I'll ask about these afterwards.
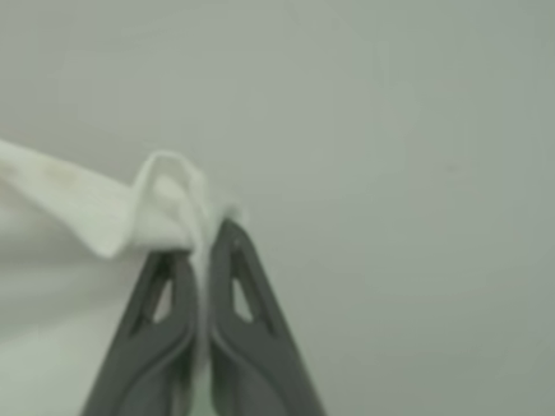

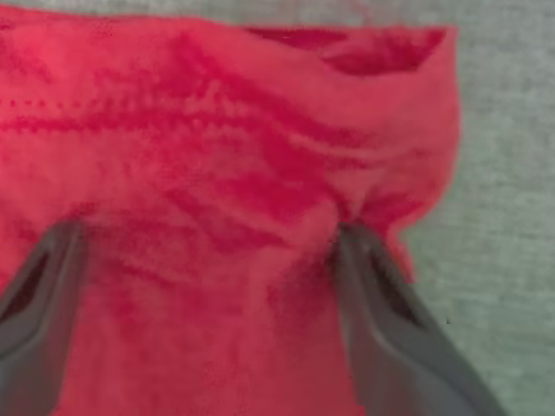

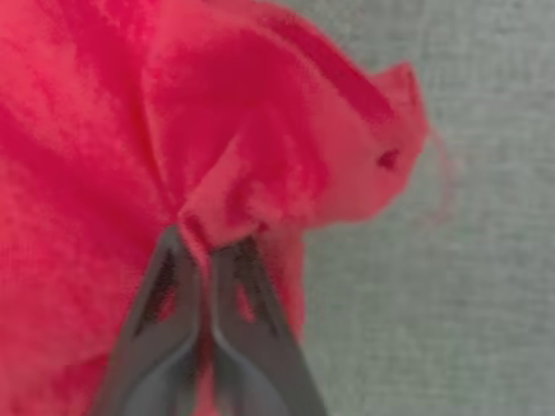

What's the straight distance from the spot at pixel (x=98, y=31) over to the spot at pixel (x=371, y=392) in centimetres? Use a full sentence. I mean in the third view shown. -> The straight-line distance between the spot at pixel (x=98, y=31) and the spot at pixel (x=371, y=392) is 10.0 centimetres.
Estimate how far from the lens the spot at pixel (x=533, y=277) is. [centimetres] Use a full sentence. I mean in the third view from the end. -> From where the picture was taken, the spot at pixel (x=533, y=277) is about 37.4 centimetres away.
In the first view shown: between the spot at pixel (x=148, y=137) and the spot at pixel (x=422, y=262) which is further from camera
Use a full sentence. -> Between the spot at pixel (x=148, y=137) and the spot at pixel (x=422, y=262), the more distant from the lens is the spot at pixel (x=422, y=262).
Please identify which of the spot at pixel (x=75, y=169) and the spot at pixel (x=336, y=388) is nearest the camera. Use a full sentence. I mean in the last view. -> Looking at the spot at pixel (x=75, y=169) and the spot at pixel (x=336, y=388), what sits nearer the lens is the spot at pixel (x=75, y=169).
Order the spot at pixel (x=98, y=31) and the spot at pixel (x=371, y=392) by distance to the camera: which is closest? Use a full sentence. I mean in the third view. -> Comparing how far the spot at pixel (x=98, y=31) and the spot at pixel (x=371, y=392) are from the camera, the nearer is the spot at pixel (x=98, y=31).
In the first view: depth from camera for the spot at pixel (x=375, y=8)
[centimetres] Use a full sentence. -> The distance from the camera to the spot at pixel (x=375, y=8) is 30.5 centimetres.
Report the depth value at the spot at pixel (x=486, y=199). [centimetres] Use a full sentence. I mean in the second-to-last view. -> The estimated depth of the spot at pixel (x=486, y=199) from the camera is 11.3 centimetres.
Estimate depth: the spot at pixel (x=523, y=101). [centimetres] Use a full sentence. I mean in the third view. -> The range from the camera to the spot at pixel (x=523, y=101) is 14.0 centimetres.
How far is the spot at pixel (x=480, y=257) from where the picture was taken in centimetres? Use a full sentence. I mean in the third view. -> The range from the camera to the spot at pixel (x=480, y=257) is 14.4 centimetres.
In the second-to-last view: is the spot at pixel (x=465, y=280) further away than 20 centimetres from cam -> No
